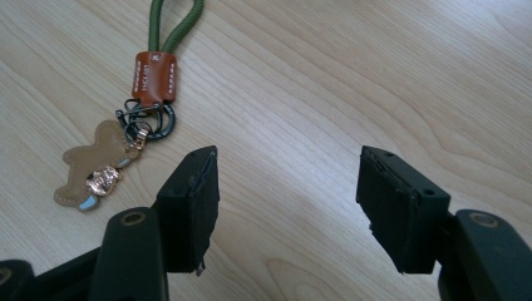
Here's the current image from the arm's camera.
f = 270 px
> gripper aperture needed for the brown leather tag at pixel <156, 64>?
0.025 metres
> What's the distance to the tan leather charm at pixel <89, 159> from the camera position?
0.167 metres
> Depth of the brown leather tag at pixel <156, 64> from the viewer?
0.174 metres
